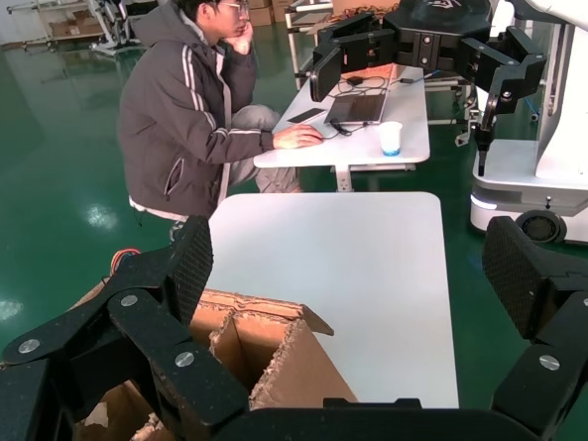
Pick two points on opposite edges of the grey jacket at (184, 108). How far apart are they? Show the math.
True span: about 48.1 cm
Edge pixels: (119, 120), (251, 97)
Apparent span = sqrt((251 - 119)^2 + (120 - 97)^2) = 134 px
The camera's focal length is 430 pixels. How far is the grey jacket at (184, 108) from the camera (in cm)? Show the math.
Depth = focal length * true span / apparent span = 430 * 48.1 / 134 = 154.4 cm
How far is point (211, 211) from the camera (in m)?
1.657
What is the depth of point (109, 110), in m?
4.114
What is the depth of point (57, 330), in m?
0.098
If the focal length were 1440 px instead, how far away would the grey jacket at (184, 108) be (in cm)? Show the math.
Depth = focal length * true span / apparent span = 1440 * 48.1 / 134 = 516.9 cm
